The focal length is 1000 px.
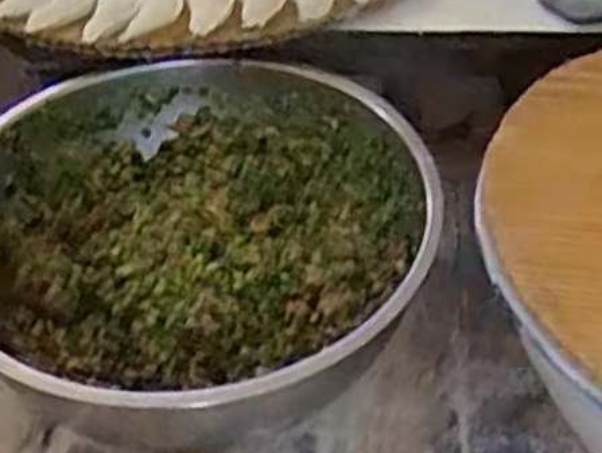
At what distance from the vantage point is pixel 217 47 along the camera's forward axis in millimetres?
698

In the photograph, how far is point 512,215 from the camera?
524 millimetres

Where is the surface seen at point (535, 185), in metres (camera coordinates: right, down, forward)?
(0.127, -0.022, 0.539)

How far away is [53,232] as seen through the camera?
0.69 metres

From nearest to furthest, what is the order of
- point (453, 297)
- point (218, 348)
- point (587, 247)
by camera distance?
1. point (587, 247)
2. point (218, 348)
3. point (453, 297)

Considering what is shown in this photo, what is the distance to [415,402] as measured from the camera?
0.62 metres

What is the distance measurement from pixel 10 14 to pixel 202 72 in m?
0.15

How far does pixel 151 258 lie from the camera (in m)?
0.65

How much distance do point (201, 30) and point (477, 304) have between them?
27.0 cm

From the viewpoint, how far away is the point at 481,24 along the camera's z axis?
2.382 feet

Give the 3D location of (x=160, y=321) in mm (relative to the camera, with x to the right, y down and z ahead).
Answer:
(-86, 58, 626)

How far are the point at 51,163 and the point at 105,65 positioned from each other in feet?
0.27

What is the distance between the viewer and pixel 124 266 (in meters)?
0.65

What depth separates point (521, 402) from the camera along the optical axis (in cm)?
62.7

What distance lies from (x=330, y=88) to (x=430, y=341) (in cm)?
19.0

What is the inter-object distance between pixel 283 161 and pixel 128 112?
121mm

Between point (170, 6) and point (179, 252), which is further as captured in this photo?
point (170, 6)

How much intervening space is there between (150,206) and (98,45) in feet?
0.42

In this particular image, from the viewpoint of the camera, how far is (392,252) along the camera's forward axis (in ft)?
2.09

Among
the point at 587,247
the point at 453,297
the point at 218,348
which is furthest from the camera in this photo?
the point at 453,297

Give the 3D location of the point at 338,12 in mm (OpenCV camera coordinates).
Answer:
(27, -155, 719)

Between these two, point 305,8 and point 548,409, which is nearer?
point 548,409

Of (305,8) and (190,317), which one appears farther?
(305,8)
